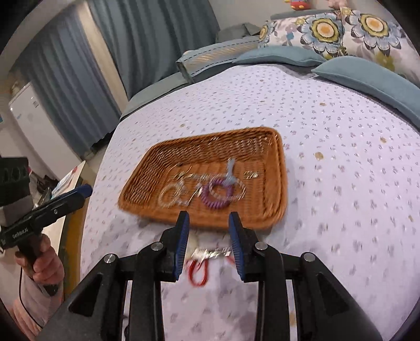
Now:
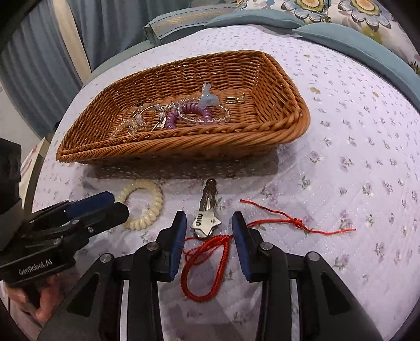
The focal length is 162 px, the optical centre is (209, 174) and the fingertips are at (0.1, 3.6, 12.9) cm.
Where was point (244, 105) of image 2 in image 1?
[257, 180]
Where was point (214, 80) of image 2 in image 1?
[238, 153]
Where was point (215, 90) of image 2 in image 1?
[238, 162]
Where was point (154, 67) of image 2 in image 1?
[191, 137]
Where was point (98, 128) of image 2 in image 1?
[149, 183]
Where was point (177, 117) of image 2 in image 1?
[209, 192]
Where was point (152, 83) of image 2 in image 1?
[190, 149]
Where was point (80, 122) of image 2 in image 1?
[135, 178]
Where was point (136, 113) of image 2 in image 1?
[178, 176]
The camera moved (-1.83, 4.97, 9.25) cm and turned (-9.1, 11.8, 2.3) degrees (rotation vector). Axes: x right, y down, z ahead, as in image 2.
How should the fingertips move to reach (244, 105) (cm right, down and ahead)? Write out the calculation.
Match in image 1: (257, 180)
Lens distortion: too large to triangulate
Depth ≈ 18.6 cm
Right of the camera ≈ 4.4 cm
Down from the camera ≈ -8.7 cm
From the fingertips = (right, down, depth) - fingertips = (4.4, -8.7, 18.6) - (0.1, 3.6, 12.9) = (4.3, -12.3, 5.7) cm
Is that point where the fingertips would close? no
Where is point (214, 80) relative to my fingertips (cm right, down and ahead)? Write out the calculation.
Match in image 1: (238, 153)
Lens distortion: too large to triangulate
Depth ≈ 21.5 cm
Right of the camera ≈ 0.8 cm
Down from the camera ≈ -14.3 cm
From the fingertips = (right, down, depth) - fingertips = (0.8, -14.3, 21.5) - (0.1, 3.6, 12.9) = (0.7, -17.9, 8.6) cm
Is that point where the fingertips would close? no
